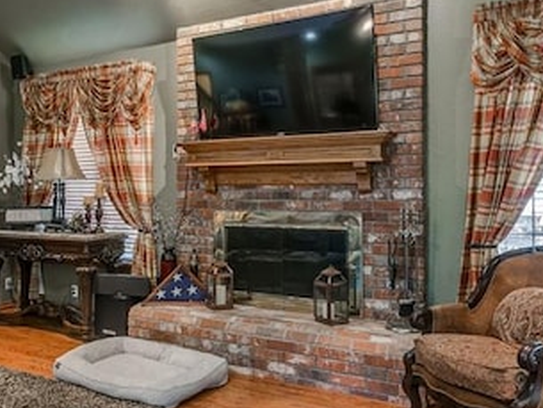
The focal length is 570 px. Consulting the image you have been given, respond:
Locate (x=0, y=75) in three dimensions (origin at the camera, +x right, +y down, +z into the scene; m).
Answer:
(-2.71, -1.28, 5.39)

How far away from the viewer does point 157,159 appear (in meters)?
4.73

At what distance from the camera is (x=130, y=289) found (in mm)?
4205

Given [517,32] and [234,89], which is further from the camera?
[234,89]

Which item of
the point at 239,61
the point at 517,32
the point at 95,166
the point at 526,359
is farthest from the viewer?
the point at 95,166

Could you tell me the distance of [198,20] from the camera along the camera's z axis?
14.5 ft

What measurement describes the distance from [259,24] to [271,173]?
1092 millimetres

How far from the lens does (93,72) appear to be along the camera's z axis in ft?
15.9

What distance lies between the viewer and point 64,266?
5.12m

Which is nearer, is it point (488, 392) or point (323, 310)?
point (488, 392)

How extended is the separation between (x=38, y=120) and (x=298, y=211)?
2757 millimetres

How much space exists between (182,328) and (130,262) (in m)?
1.11

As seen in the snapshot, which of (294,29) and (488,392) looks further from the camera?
(294,29)

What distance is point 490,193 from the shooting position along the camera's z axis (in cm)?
358

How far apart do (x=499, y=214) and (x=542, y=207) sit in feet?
0.92

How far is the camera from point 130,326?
4.05m

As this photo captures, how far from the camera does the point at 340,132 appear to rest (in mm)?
3796

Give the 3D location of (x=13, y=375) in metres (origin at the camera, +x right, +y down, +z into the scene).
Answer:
(-1.60, 1.06, 3.39)

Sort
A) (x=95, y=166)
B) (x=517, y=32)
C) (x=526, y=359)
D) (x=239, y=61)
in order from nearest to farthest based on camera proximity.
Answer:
(x=526, y=359) → (x=517, y=32) → (x=239, y=61) → (x=95, y=166)

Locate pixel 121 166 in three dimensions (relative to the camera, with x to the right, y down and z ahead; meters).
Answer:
(-1.27, -0.32, 4.72)

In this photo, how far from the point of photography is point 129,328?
13.4 ft

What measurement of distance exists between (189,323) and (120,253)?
3.61ft

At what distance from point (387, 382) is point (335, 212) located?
1165mm
